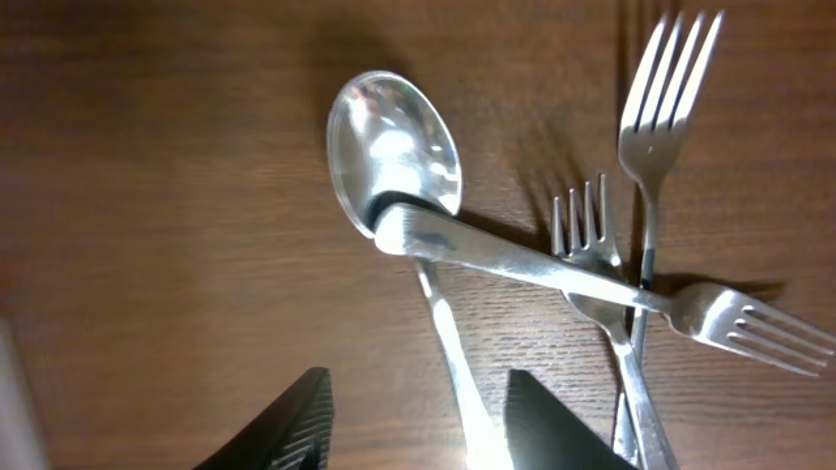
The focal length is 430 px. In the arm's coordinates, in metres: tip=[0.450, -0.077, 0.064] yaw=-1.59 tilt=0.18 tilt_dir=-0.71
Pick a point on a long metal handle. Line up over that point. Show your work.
Long metal handle: pixel (419, 234)
Going straight down, the gripper lands at: (393, 271)
Error right in the image ≈ 0.009 m
Error up in the image ≈ 0.018 m
Image right, in the arm's axes = (cos(yaw), sin(yaw)) = (cos(-1.59), sin(-1.59)) = (-0.019, -1.000)
Image up, in the arm's axes = (-sin(yaw), cos(yaw)) = (1.000, -0.019)
Move = error right × image right + error up × image up = 0.009 × (-0.019, -1.000) + 0.018 × (1.000, -0.019) = (0.018, -0.009) m
Target = tip + move = (0.450, -0.077) + (0.018, -0.009) = (0.468, -0.086) m
Length of the move = √(0.018² + (-0.009)²) = 0.02012 m
Lined up already (within 0.02 m)? 0.02012 ≥ 0.02, so no
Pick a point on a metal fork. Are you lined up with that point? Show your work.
Metal fork: pixel (651, 136)
Going straight down, the gripper lands at: (393, 271)
Error right in the image ≈ 0.094 m
Error up in the image ≈ 0.052 m
Image right, in the arm's axes = (cos(yaw), sin(yaw)) = (cos(-1.59), sin(-1.59)) = (-0.019, -1.000)
Image up, in the arm's axes = (-sin(yaw), cos(yaw)) = (1.000, -0.019)
Move = error right × image right + error up × image up = 0.094 × (-0.019, -1.000) + 0.052 × (1.000, -0.019) = (0.050, -0.095) m
Target = tip + move = (0.450, -0.077) + (0.050, -0.095) = (0.500, -0.172) m
Length of the move = √(0.050² + (-0.095)²) = 0.107 m
Lined up (within 0.02 m)? 0.107 ≥ 0.02, so no
